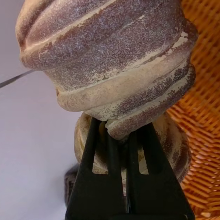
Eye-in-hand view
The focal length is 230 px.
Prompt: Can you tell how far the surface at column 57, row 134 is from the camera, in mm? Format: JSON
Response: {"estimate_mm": 329}

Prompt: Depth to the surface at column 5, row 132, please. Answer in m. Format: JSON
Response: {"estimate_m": 0.248}

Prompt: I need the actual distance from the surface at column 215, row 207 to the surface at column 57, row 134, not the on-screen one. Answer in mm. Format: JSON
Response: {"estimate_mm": 217}

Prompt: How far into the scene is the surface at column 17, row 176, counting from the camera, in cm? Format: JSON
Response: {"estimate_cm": 33.7}

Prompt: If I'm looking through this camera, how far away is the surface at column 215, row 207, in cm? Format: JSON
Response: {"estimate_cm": 20.4}

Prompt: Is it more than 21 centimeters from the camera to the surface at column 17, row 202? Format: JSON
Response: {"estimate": true}

